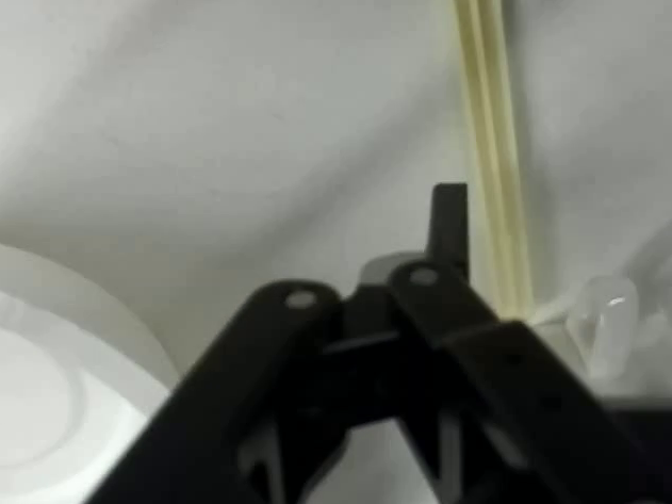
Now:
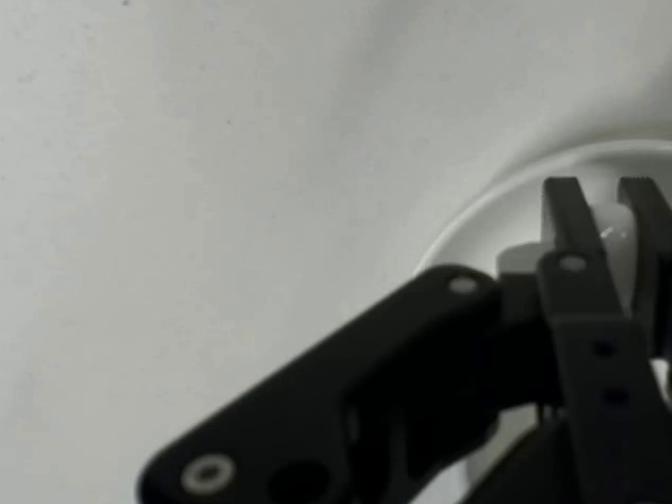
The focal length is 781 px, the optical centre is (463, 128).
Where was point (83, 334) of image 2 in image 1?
out of view
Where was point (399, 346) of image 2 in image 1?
on the gripper
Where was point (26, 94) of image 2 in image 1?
out of view
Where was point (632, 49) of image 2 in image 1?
out of view
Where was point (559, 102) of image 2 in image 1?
out of view
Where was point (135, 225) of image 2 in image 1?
out of view
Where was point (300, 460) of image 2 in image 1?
on the gripper
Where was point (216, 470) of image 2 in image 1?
on the gripper
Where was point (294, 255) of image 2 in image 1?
out of view
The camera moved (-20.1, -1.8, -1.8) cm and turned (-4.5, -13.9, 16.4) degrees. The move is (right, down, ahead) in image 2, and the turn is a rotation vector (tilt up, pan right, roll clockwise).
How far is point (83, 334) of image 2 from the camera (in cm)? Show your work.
Match in image 1: out of view, so can't triangulate
Depth ≈ 22.8 cm
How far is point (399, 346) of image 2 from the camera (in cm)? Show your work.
Match in image 1: it moves with the camera, so can't triangulate
Depth ≈ 10.4 cm
